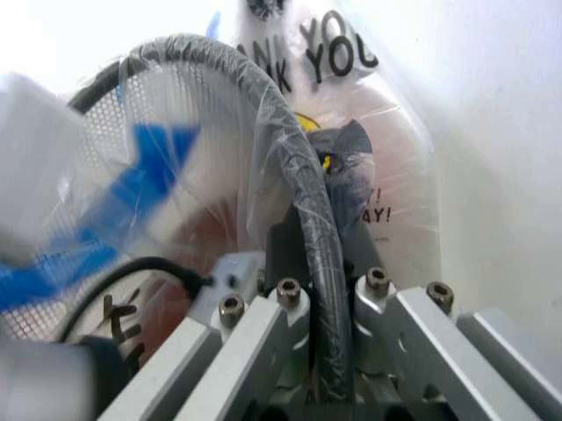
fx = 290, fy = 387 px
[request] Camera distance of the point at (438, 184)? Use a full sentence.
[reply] The camera depth at the point at (438, 184) is 35.8 cm.
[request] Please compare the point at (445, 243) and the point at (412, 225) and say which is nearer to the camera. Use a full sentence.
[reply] Out of the point at (445, 243) and the point at (412, 225), closest to the camera is the point at (412, 225).
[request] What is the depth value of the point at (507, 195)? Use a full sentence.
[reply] Along the camera's viewing axis, the point at (507, 195) is 34.7 cm out.
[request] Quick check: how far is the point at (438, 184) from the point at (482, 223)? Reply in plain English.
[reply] Straight-line distance, the point at (438, 184) to the point at (482, 223): 7.1 cm.
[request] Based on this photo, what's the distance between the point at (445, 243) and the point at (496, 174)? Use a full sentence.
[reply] The point at (445, 243) and the point at (496, 174) sit about 8.7 cm from each other.
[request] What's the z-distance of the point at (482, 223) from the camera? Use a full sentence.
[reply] As far as I can tell, the point at (482, 223) is 36.3 cm from the camera.
